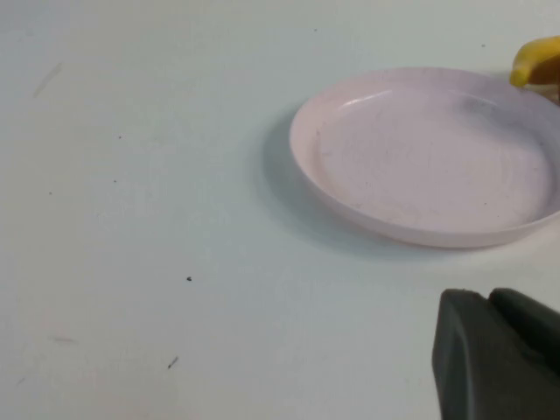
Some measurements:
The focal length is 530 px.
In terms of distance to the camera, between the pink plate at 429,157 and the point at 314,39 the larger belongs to the point at 314,39.
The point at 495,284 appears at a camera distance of 27 cm.
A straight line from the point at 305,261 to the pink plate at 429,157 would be 12 cm long.
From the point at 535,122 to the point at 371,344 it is 21 cm.
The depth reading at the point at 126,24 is 56 cm.
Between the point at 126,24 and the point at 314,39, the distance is 20 cm.
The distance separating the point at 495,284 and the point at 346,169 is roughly 12 cm.
